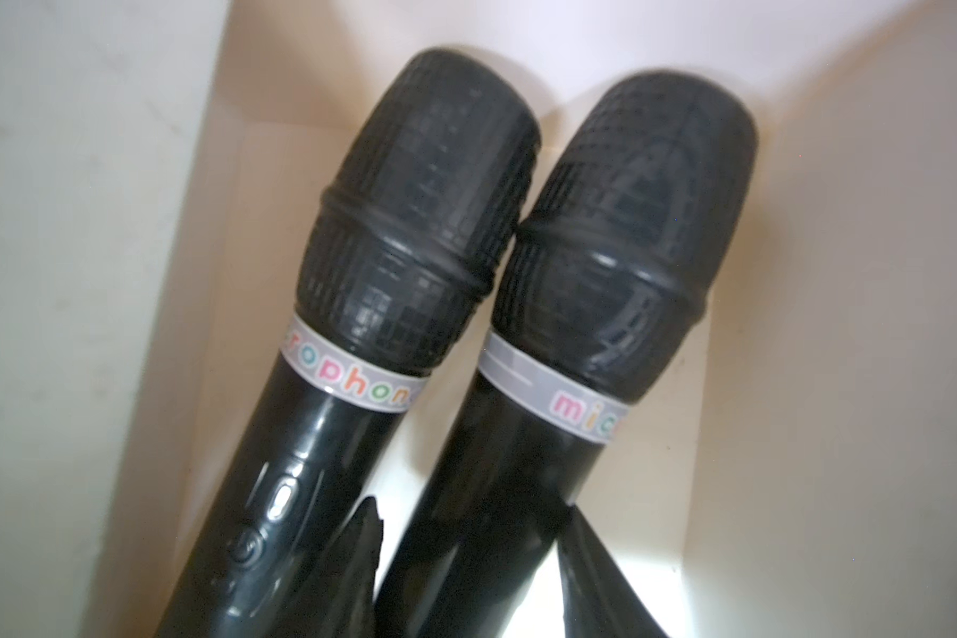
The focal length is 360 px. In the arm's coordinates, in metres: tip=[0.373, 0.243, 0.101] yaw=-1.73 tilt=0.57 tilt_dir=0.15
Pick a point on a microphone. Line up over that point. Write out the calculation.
Microphone: at (682, 147)
Spot straight below the gripper: (469, 521)
Error right in the image: about 0.049 m
Error up in the image: about 0.084 m
Image right, in the arm's axes = (cos(yaw), sin(yaw)) = (cos(-1.73), sin(-1.73)) = (-0.159, -0.987)
Image up, in the arm's axes = (-sin(yaw), cos(yaw)) = (0.987, -0.159)
Move = error right * image right + error up * image up = 0.049 * (-0.159, -0.987) + 0.084 * (0.987, -0.159) = (0.075, -0.062) m
Goal = tip + move = (0.373, 0.243) + (0.075, -0.062) = (0.448, 0.181) m
Distance to move = sqrt(0.075^2 + (-0.062)^2) = 0.097 m
Lined up to begin with (within 0.02 m)? 0.097 >= 0.02, so no
